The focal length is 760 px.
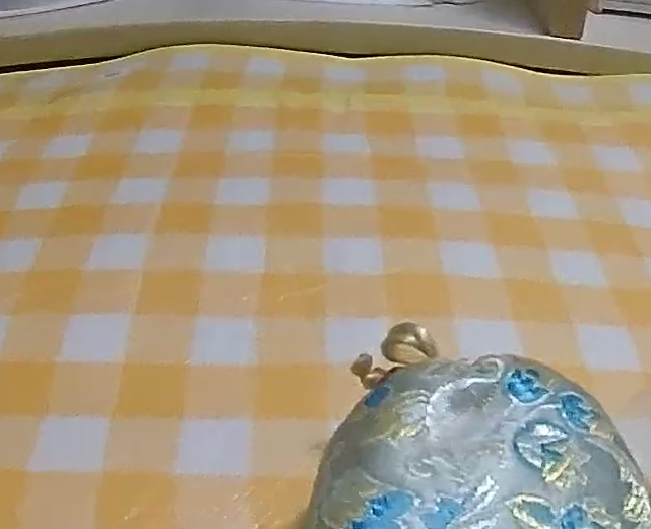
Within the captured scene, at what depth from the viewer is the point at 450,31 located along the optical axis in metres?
0.389

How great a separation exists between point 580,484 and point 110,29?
365mm

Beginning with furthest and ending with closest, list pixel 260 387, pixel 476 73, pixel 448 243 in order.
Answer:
pixel 476 73 → pixel 448 243 → pixel 260 387

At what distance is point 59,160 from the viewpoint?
0.985ft

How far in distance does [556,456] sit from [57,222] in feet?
0.673

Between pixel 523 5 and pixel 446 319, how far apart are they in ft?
0.878

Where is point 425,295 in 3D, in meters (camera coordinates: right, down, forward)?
(0.032, 0.010, 0.240)

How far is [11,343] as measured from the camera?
0.709 ft

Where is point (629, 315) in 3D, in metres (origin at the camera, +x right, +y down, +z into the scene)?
(0.101, 0.016, 0.239)

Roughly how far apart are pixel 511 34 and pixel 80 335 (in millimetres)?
277

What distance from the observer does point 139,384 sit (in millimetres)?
205

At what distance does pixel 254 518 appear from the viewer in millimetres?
173

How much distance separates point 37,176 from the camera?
29.2 cm

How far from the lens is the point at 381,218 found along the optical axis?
0.273 m

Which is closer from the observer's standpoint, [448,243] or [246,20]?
[448,243]

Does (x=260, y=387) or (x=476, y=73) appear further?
(x=476, y=73)

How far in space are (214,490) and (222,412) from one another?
0.025 metres

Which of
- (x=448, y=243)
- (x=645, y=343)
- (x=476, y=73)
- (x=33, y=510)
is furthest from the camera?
(x=476, y=73)

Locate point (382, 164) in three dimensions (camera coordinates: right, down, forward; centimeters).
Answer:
(2.2, -4.0, 30.3)

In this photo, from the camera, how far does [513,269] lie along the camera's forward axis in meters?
0.254

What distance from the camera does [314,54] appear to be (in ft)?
1.272

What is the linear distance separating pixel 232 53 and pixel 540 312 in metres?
0.226
